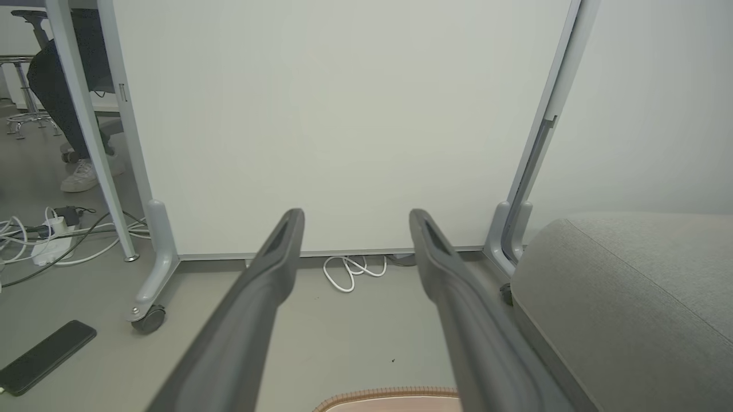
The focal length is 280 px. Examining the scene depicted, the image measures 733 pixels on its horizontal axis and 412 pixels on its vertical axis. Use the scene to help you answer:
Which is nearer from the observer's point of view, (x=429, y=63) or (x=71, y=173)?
(x=429, y=63)

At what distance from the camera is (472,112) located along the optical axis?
2.280 ft

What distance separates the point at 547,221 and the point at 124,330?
1205 millimetres

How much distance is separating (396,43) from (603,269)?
22.82 inches

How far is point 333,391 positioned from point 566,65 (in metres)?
0.919

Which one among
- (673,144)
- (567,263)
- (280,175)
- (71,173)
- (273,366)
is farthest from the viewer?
(71,173)

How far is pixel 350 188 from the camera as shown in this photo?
0.734 meters

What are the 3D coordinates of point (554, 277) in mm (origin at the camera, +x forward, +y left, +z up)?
(536, -367, -158)

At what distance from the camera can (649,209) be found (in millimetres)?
943

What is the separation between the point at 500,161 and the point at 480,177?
2.73 inches

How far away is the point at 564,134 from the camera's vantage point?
76.1 cm

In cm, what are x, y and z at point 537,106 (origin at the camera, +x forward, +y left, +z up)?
(71.5, -44.5, 23.5)

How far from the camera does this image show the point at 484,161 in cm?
76.3

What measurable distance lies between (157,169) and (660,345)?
962 millimetres

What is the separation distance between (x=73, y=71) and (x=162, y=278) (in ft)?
1.739

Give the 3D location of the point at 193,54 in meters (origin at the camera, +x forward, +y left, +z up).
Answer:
(0.547, 0.345, 0.286)

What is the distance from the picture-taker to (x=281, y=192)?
0.709 metres

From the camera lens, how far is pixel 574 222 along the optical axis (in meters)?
0.556

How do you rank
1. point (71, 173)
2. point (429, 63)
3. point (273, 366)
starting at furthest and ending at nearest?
point (71, 173) > point (429, 63) > point (273, 366)

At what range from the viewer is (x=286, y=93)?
608 mm

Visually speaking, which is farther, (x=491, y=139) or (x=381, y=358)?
(x=491, y=139)

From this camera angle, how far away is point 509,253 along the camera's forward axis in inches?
35.53

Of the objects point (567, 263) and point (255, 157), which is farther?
point (255, 157)
